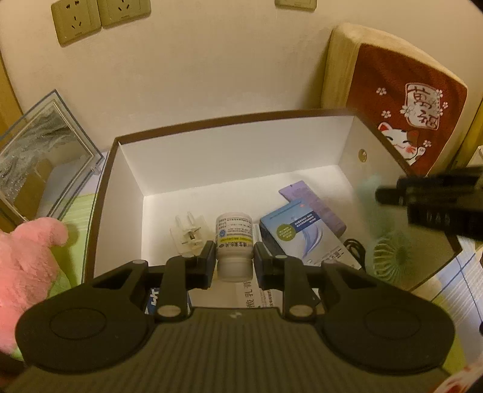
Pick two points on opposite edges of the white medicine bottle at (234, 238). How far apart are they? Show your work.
Real size ≈ 4.8 cm
Edge pixels: (233, 212), (236, 282)
Size in pixels = √((236 − 233)² + (282 − 212)²) = 70 px
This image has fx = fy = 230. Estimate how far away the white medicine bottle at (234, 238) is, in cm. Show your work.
Distance = focal length × real size / size in pixels = 230 × 4.8 / 70 = 15.8 cm
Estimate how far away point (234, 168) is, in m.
0.33
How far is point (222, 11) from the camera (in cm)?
28.5
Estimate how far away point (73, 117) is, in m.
0.32
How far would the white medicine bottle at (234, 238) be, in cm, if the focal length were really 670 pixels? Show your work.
Distance = focal length × real size / size in pixels = 670 × 4.8 / 70 = 45.9 cm
